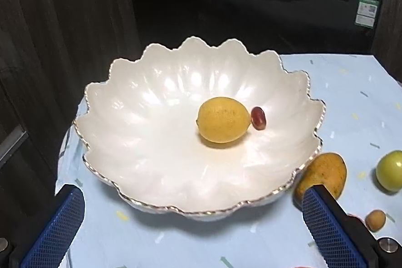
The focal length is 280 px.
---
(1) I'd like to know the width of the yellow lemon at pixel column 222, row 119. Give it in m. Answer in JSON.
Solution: {"result_m": 0.064}
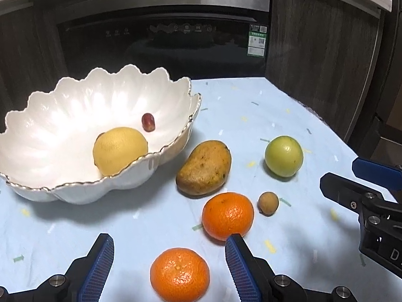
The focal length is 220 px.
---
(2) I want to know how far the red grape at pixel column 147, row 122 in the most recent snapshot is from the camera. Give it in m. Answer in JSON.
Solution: {"result_m": 0.303}
